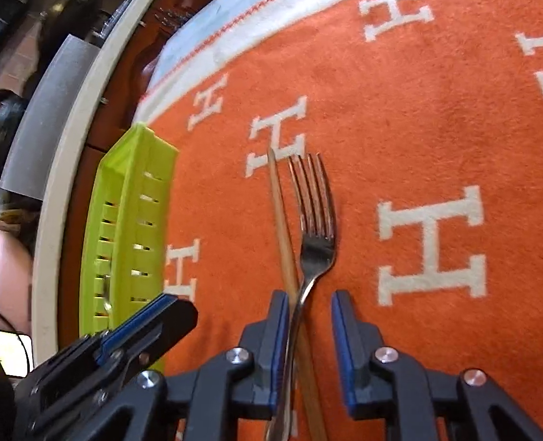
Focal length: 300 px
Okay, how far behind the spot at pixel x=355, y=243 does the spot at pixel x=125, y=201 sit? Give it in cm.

8.2 cm.

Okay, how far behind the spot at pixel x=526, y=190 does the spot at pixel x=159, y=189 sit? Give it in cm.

16.0 cm.

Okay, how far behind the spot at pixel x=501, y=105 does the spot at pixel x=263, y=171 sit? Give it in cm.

8.6 cm.

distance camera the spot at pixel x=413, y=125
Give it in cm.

11.9 cm.

